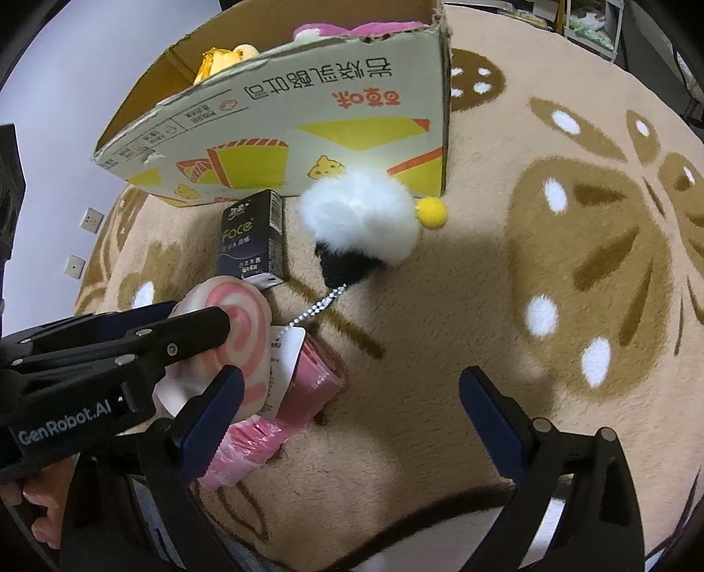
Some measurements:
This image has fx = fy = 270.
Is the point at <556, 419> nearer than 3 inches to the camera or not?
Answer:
no
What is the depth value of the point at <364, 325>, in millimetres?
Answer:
approximately 145 millimetres
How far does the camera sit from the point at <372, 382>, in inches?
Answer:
approximately 5.4 inches
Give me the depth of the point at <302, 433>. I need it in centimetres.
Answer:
approximately 14.0 centimetres
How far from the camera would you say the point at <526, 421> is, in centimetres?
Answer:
approximately 6.6 centimetres
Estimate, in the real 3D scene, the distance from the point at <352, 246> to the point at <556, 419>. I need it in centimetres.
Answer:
approximately 14.2 centimetres
